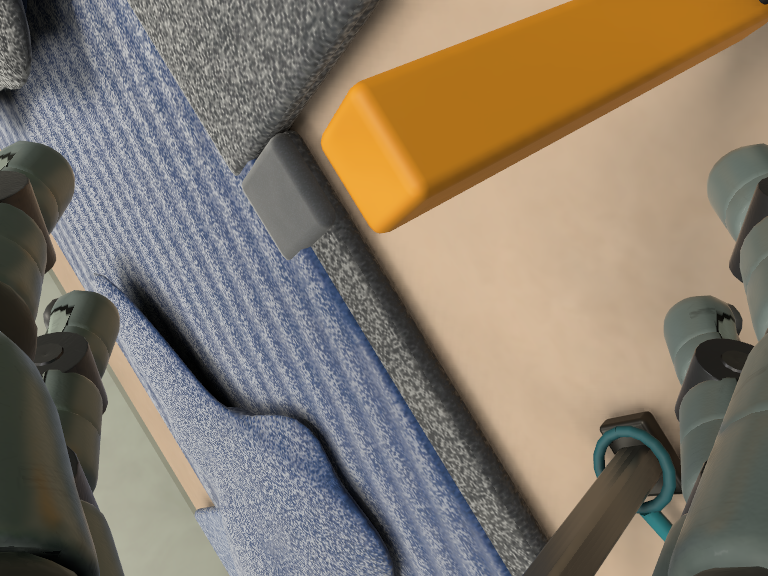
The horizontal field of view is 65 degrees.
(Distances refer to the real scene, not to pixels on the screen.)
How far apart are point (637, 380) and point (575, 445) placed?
0.09 m

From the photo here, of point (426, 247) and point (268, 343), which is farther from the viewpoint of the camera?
point (268, 343)

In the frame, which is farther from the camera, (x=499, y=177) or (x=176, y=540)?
(x=176, y=540)

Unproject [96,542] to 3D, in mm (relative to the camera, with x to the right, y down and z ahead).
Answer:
(-43, 38, 90)

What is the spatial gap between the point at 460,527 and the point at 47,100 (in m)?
0.82

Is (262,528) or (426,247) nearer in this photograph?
(426,247)

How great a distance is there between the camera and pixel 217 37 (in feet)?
1.73

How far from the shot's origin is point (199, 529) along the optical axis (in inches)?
160.85

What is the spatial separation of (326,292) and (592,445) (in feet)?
0.89

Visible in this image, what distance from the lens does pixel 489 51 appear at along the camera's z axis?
15.4 centimetres

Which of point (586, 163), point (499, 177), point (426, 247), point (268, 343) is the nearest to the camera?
point (586, 163)

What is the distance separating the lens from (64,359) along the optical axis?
0.12 meters

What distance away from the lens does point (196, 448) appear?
37.78 inches

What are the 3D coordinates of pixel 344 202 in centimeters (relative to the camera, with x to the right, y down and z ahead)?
(-3.6, -7.9, 55.2)

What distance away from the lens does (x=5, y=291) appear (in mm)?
80

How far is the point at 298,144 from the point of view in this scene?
0.54 metres

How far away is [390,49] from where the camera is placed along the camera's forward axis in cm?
44.3

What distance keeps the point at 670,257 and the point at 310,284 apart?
33.8 cm

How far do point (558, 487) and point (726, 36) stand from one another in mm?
402

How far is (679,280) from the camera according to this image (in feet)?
1.19

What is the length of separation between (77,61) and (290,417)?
52.3 cm

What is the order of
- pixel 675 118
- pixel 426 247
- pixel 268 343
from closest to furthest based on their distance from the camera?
1. pixel 675 118
2. pixel 426 247
3. pixel 268 343

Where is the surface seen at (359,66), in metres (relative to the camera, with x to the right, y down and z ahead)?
(-0.019, -0.174, 0.471)
